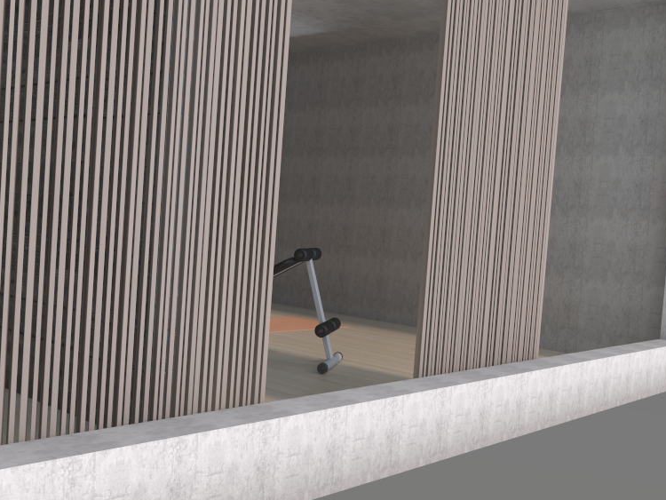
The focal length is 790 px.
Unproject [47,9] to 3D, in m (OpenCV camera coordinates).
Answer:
(-0.75, -0.63, 2.10)

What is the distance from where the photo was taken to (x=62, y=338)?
3.49m

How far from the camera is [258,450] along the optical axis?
98.2 inches

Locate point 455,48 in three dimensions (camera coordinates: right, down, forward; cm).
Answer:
(54, -89, 349)

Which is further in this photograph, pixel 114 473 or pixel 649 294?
pixel 649 294

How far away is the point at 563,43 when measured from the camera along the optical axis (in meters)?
4.23

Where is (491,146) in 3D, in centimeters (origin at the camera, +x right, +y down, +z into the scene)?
(76, -49, 378)

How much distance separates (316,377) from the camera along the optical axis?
4629 millimetres

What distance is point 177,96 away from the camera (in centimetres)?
244

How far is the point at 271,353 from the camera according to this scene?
5.37 meters

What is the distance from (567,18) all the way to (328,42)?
2538mm

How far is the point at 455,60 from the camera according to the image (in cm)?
351

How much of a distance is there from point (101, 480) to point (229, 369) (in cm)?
69

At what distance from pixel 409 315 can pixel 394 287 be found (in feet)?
1.07

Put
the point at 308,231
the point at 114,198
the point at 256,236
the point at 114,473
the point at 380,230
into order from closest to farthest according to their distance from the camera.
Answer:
1. the point at 114,473
2. the point at 114,198
3. the point at 256,236
4. the point at 380,230
5. the point at 308,231

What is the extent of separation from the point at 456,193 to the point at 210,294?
1.46m

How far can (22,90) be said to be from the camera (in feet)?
12.4

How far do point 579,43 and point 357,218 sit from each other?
2.73 m

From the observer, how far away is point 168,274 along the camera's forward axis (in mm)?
2444

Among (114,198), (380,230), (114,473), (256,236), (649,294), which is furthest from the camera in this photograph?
(380,230)

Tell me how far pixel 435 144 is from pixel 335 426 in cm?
137

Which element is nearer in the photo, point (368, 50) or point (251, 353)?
point (251, 353)

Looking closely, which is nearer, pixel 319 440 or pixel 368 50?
pixel 319 440
